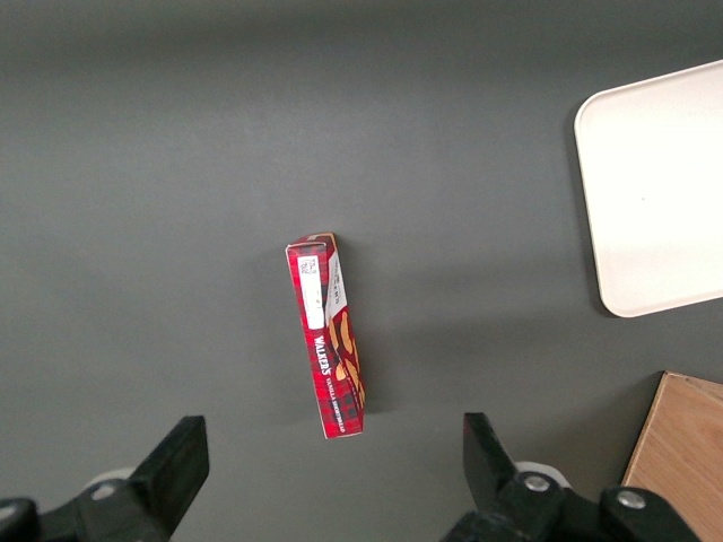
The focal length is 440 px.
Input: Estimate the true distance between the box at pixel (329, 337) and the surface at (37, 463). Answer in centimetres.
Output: Roughly 47.8 centimetres.
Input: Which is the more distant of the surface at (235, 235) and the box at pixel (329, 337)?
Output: The surface at (235, 235).
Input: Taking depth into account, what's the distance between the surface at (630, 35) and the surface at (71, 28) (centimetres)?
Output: Roughly 62.3 centimetres.
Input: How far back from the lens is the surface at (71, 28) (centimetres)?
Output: Roughly 49.3 centimetres.
